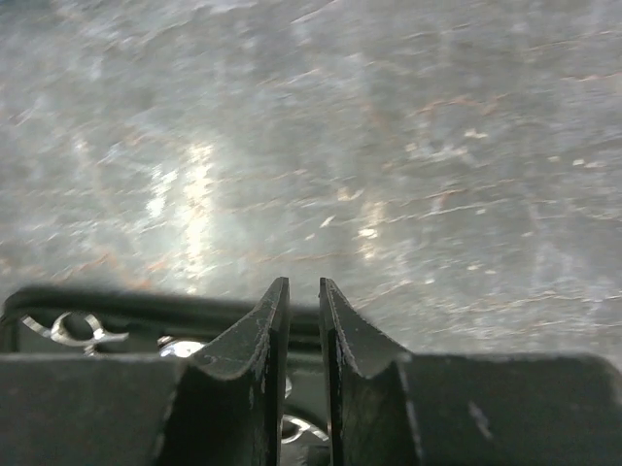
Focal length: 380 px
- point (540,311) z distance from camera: 22 cm
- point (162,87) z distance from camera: 19 cm
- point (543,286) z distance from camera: 22 cm
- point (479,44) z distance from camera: 19 cm
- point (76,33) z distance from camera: 19 cm
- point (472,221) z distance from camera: 21 cm
